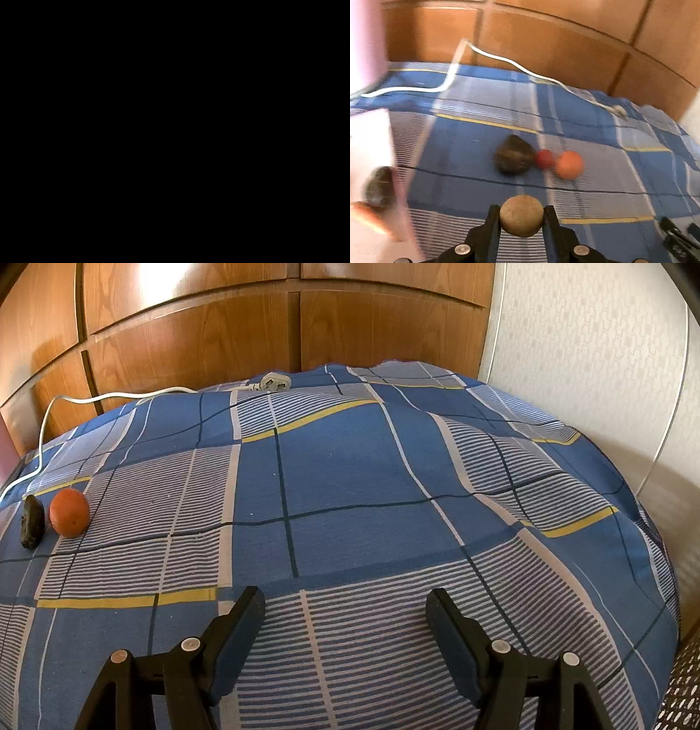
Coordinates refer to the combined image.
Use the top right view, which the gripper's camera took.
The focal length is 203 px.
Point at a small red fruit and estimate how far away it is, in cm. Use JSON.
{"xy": [543, 158], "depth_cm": 25.8}
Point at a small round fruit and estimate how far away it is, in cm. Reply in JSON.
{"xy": [522, 216], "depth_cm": 10.2}
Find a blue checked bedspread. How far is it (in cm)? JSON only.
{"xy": [603, 201], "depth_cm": 25.6}
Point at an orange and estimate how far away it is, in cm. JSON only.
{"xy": [568, 165], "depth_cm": 24.6}
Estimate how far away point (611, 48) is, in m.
0.43
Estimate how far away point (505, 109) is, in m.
0.34
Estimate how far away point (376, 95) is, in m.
0.28
